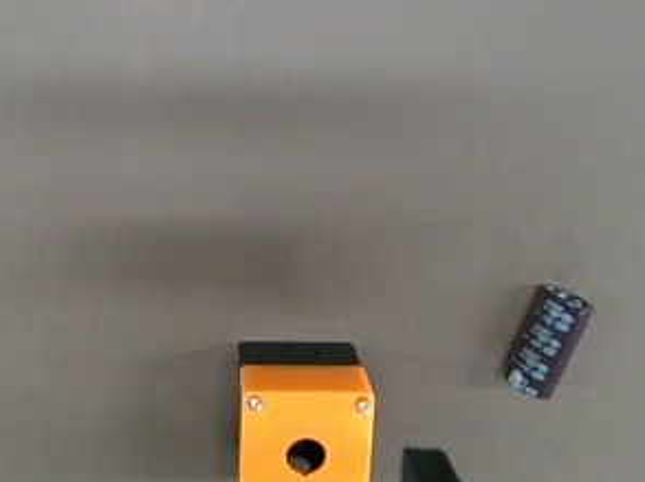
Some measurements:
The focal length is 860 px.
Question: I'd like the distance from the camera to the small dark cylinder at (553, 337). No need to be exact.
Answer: Approx. 0.49 metres.

